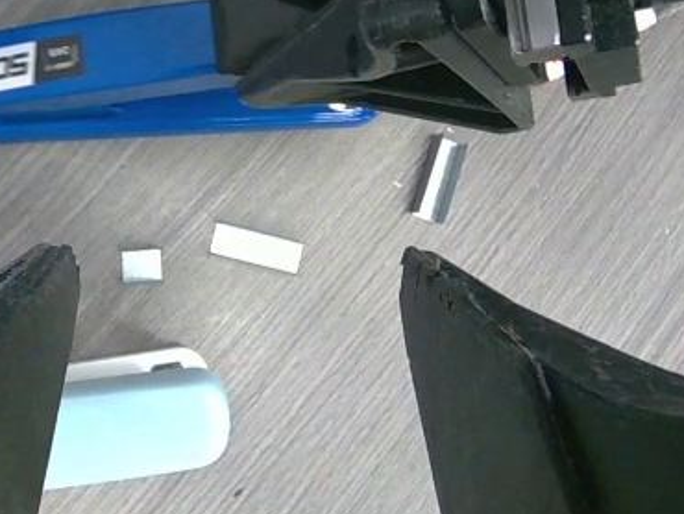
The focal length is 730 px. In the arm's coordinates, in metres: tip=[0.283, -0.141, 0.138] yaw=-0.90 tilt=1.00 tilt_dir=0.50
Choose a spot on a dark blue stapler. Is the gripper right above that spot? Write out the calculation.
Dark blue stapler: at (124, 73)
Going straight down, the gripper lands at: (149, 255)
Gap right in the picture ≈ -0.017 m
Gap up in the picture ≈ 0.053 m
Picture right, in the arm's axes = (cos(yaw), sin(yaw)) = (cos(-0.90), sin(-0.90)) = (0.622, -0.783)
Picture up, in the arm's axes = (-sin(yaw), cos(yaw)) = (0.783, 0.622)
Move = gap right × picture right + gap up × picture up = -0.017 × (0.622, -0.783) + 0.053 × (0.783, 0.622) = (0.031, 0.046) m
Target = tip + move = (0.283, -0.141) + (0.031, 0.046) = (0.314, -0.095) m
Distance to move = √(0.031² + 0.046²) = 0.055 m
Lined up (within 0.02 m)? 0.055 ≥ 0.02, so no
